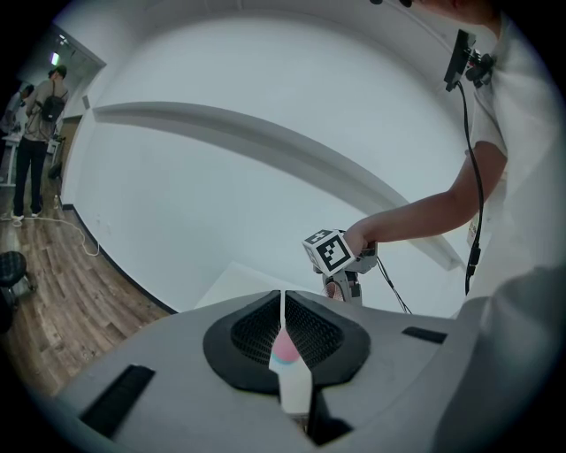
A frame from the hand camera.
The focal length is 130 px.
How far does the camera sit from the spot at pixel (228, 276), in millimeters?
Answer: Around 546 mm.
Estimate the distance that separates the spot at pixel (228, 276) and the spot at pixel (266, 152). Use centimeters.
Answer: ~68.8 cm
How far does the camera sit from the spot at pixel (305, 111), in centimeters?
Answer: Close to 54.8 cm.
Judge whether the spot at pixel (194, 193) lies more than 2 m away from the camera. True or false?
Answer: False
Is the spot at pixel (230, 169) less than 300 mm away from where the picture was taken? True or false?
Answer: False
